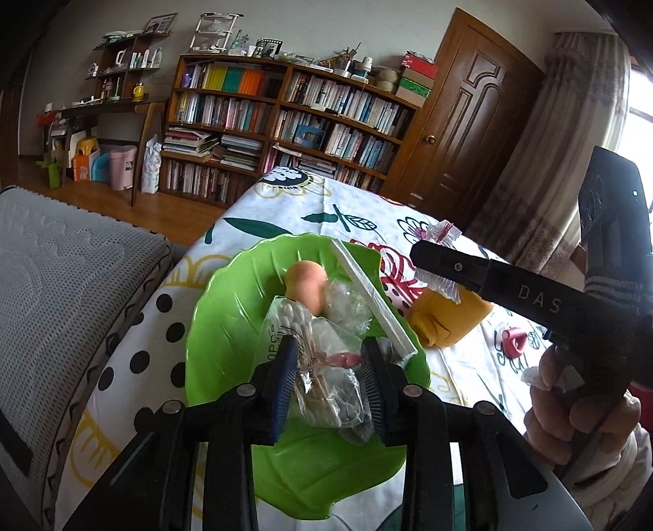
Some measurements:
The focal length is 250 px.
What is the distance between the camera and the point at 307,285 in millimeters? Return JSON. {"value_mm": 209}
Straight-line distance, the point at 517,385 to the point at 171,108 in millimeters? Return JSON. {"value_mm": 2092}
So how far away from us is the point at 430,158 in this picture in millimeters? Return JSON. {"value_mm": 1568}
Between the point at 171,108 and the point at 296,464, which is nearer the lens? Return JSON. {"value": "point at 296,464"}
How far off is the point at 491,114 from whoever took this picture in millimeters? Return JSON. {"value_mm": 1278}
